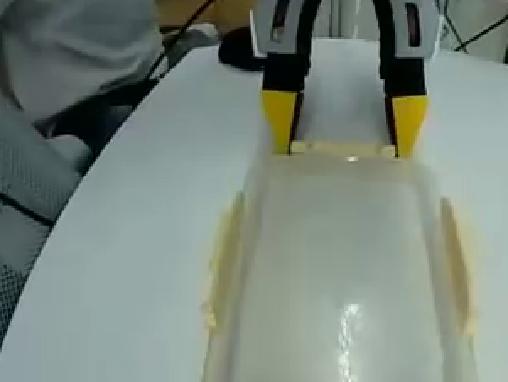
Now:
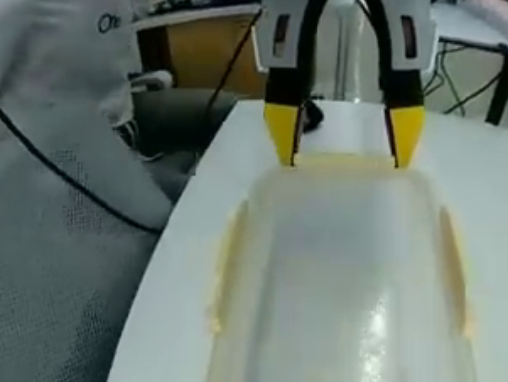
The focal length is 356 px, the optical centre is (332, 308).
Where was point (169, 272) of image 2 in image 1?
[50, 277]
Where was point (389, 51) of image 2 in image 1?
moved
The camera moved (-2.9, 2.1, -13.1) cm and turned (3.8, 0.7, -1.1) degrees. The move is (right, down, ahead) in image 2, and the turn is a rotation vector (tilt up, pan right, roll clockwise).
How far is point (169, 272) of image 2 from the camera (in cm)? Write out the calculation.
Same point in image 1: (50, 277)
Lens distortion: too large to triangulate
Depth by eye ≈ 30.0 cm
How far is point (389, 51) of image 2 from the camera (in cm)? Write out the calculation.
Same point in image 1: it moved, so can't triangulate
Depth by eye ≈ 15.9 cm
